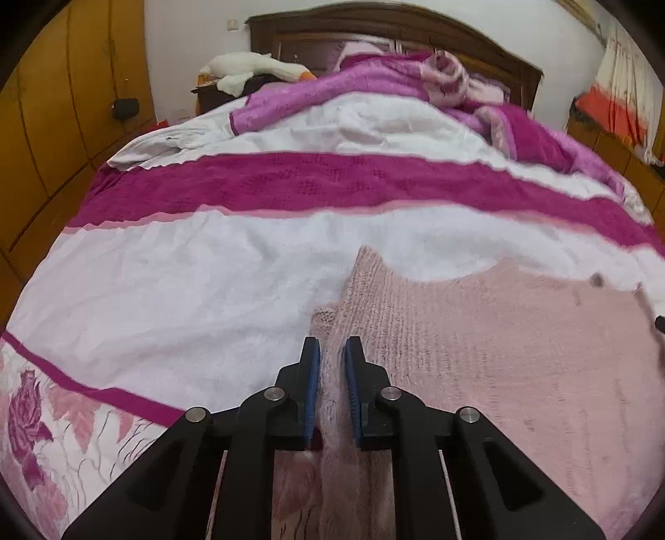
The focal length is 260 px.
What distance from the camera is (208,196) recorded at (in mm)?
252

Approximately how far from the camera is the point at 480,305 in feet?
0.507

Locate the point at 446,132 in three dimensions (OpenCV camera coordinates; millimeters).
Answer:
(218, -280, 397)

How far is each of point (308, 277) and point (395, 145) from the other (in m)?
0.314

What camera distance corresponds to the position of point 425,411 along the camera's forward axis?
0.216 ft

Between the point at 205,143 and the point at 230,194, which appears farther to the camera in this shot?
the point at 205,143

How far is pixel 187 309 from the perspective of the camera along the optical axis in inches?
5.95

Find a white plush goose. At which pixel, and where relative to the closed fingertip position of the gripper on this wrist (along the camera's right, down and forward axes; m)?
(258, 68), offset (-0.428, -1.247, 0.926)

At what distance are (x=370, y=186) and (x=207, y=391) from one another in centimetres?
25.0

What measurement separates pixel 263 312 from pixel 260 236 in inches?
3.11

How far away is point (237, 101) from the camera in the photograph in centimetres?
43.5

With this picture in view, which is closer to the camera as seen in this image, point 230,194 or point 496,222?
point 496,222

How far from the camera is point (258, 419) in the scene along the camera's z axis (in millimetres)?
64

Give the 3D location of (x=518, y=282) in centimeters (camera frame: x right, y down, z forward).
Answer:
(15.5, 0.3, 17.2)

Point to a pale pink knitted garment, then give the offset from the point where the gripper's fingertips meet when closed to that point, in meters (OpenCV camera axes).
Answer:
[479,345], offset (0.087, 0.005, 0.000)

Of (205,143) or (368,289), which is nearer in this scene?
(368,289)

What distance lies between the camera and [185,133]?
382 mm

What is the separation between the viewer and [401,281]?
0.170 meters

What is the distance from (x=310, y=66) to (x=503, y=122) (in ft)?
4.230
